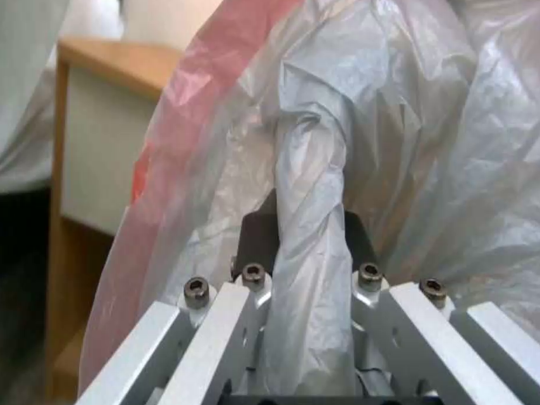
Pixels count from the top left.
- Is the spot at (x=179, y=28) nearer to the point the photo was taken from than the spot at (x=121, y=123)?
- no
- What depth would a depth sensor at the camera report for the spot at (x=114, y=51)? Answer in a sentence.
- It's roughly 37 cm from the lens.
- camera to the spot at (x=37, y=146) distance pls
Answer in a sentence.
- The camera is 39 cm from the spot at (x=37, y=146).
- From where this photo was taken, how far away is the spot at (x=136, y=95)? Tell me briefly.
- Maybe 31 cm.
